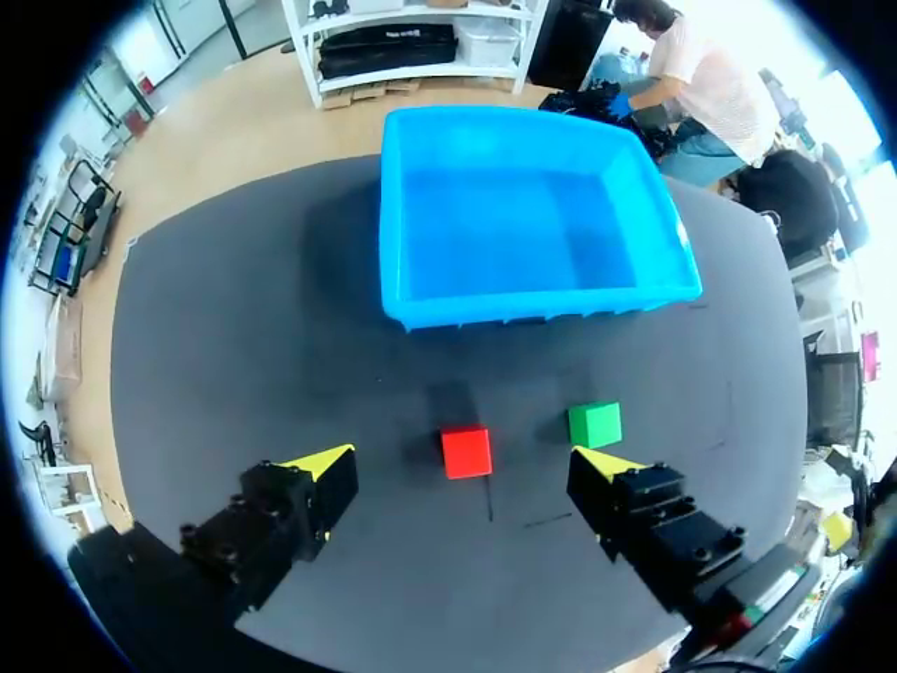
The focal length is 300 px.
Fingers open to 0.06 metres. Is the red cube at [466, 445] narrow enough for them?
A. Yes
B. No
Answer: A. Yes
vertically in the picture, does the blue plastic box at [522, 213] go down or up to reach the red cube at [466, 445]?
A. up
B. down
Answer: B. down
With respect to the picture, does the blue plastic box at [522, 213] head down or up to reach the green cube at [596, 426]?
A. down
B. up
Answer: A. down
